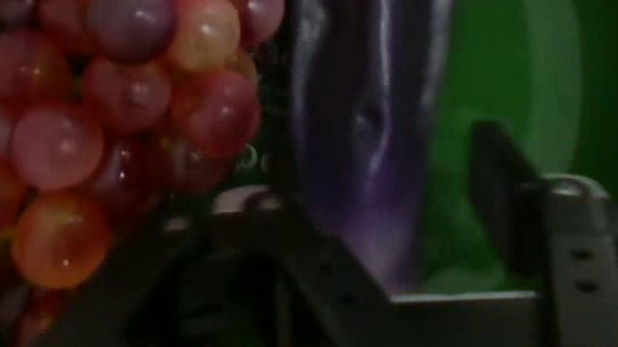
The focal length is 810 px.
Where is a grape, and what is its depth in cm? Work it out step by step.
Location: (107, 19)
Opposite edges: (87, 18), (176, 18)
Size in pixels = 176 − 87 = 89 px
True size ≈ 1.9 cm
Distance from the camera = focal length × true size / size in pixels = 810 × 1.9 / 89 = 17.3 cm
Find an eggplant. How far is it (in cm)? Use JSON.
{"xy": [383, 8], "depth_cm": 18.9}
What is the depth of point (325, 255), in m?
0.124
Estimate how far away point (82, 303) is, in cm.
12.1
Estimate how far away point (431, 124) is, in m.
0.193
